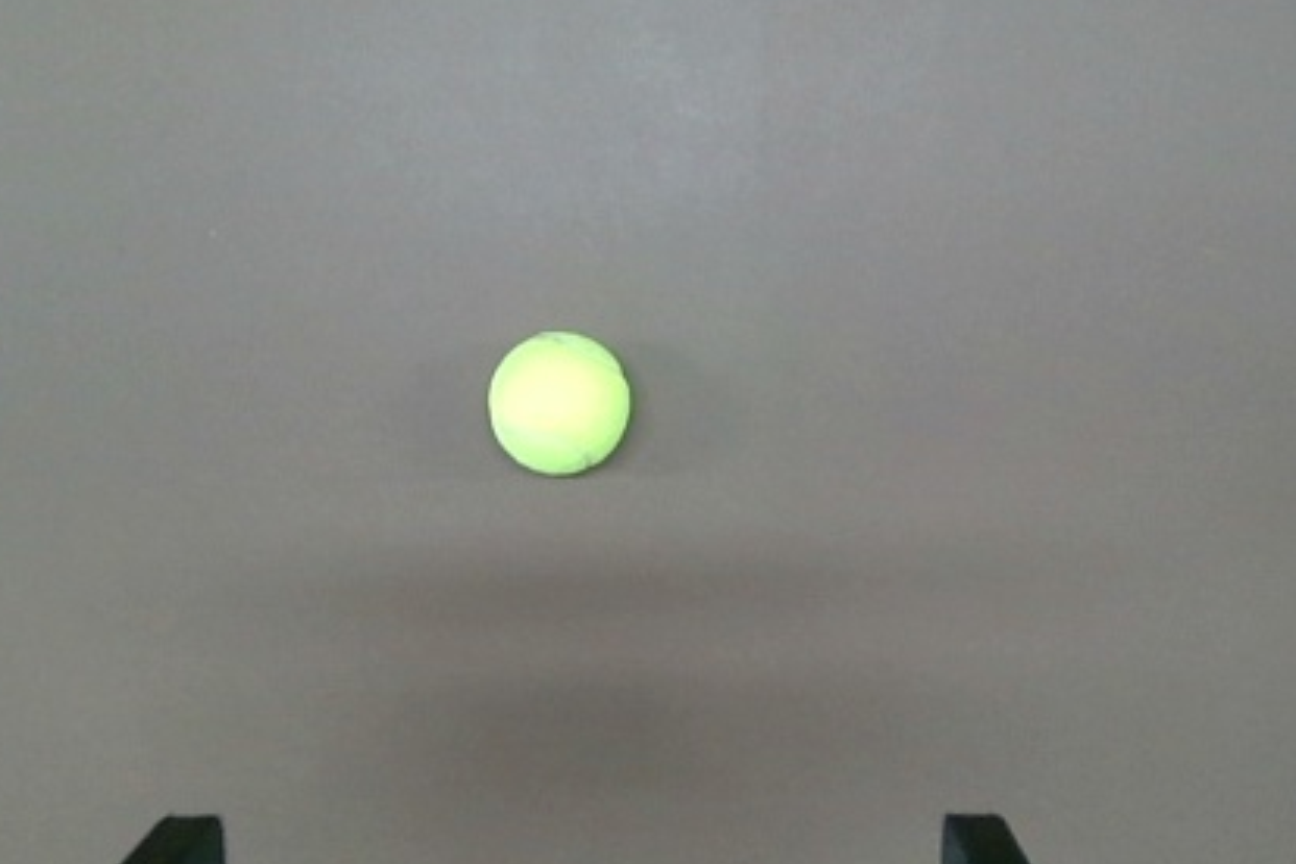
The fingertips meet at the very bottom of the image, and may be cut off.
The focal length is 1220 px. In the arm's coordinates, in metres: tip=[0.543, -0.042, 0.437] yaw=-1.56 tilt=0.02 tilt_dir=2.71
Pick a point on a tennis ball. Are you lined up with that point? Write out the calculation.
Tennis ball: at (561, 402)
Going straight down, the gripper lands at: (653, 404)
Error right in the picture ~ -0.040 m
Error up in the picture ~ 0.008 m
Picture right, in the arm's axes = (cos(yaw), sin(yaw)) = (cos(-1.56), sin(-1.56)) = (0.011, -1.000)
Picture up, in the arm's axes = (-sin(yaw), cos(yaw)) = (1.000, 0.011)
Move = error right * picture right + error up * picture up = -0.040 * (0.011, -1.000) + 0.008 * (1.000, 0.011) = (0.008, 0.040) m
New position = tip + move = (0.543, -0.042) + (0.008, 0.040) = (0.551, -0.002) m
Length of the move = sqrt(0.008**2 + 0.040**2) = 0.041 m
Lined up (within 0.02 m)? 0.041 >= 0.02, so no
